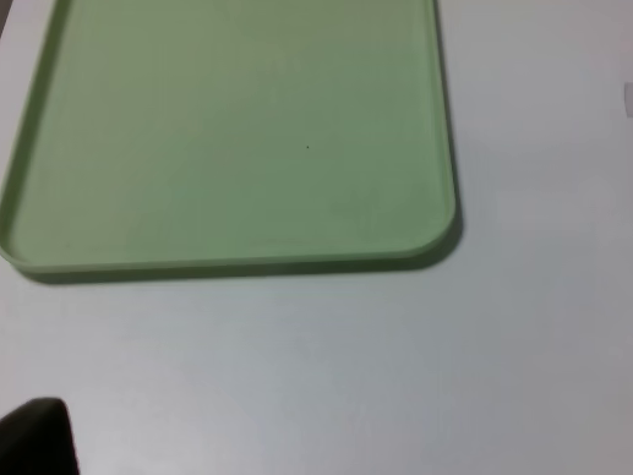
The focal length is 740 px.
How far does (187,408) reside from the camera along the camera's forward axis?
35.8cm

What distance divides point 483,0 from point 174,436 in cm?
34.1

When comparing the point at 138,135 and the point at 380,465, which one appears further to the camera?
the point at 138,135

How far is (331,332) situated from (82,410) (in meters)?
0.125

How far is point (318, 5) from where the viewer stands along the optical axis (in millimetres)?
507

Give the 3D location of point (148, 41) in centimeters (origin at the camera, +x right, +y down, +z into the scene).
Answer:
(-11.0, -12.9, 50.1)

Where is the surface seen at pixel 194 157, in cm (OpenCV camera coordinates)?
(-7.2, -4.7, 44.3)

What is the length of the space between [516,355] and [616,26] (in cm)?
24.4

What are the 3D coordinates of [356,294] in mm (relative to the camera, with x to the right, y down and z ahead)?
(21, 30, 385)

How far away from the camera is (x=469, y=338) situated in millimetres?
365

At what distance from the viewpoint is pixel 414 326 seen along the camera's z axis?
1.220 ft

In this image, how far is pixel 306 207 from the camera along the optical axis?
16.39 inches

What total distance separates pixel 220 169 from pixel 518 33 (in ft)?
0.692

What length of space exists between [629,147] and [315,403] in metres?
0.231

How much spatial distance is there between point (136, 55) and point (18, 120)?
0.276ft

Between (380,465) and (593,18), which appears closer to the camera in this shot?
(380,465)

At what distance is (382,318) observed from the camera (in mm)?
376

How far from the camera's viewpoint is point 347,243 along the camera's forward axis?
40.1 centimetres

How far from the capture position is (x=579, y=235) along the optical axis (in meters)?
0.392

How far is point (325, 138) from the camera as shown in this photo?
17.43 inches

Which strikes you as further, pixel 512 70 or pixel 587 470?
pixel 512 70
